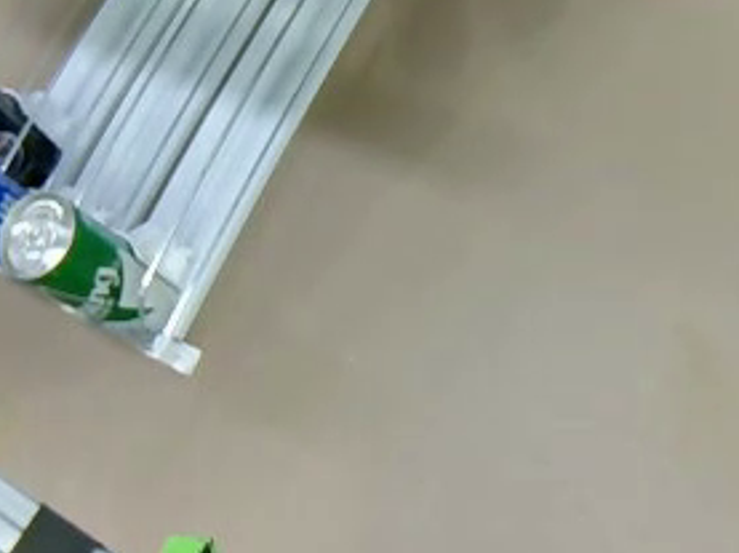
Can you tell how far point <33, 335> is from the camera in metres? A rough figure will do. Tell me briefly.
Point <33, 335> appears at a camera distance of 0.68m.
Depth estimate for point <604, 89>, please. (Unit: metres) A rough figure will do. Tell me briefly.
Looking through the camera, point <604, 89> is about 0.61m away.
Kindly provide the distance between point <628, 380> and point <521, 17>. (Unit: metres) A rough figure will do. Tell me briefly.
In the real scene, point <628, 380> and point <521, 17> are separated by 0.26m, point to point.
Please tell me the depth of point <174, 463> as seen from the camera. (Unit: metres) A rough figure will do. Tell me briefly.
The estimated depth of point <174, 463> from the camera is 0.62m.
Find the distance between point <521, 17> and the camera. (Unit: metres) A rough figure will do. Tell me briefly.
Point <521, 17> has a depth from the camera of 0.64m.
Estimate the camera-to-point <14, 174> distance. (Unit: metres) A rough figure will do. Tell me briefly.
The range from the camera to point <14, 174> is 0.67m.
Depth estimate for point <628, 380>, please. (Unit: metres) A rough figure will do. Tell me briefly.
The distance from the camera to point <628, 380> is 0.55m.
